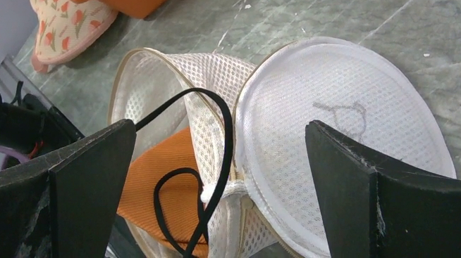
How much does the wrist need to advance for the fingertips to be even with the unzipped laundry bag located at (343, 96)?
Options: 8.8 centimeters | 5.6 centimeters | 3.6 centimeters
5.6 centimeters
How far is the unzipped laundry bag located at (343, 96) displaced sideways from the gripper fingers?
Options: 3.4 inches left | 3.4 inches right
3.4 inches right
